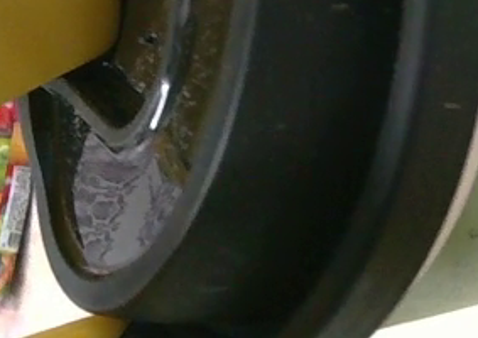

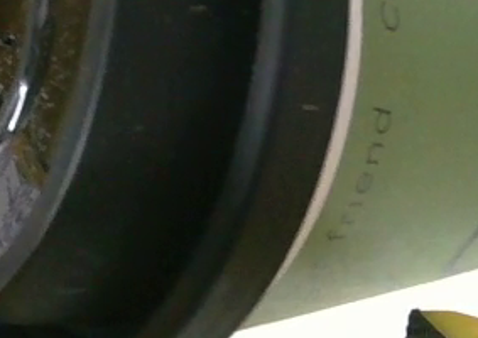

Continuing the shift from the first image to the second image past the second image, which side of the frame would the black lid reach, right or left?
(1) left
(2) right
1
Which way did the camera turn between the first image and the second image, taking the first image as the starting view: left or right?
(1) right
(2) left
1
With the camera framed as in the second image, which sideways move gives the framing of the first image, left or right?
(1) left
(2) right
1
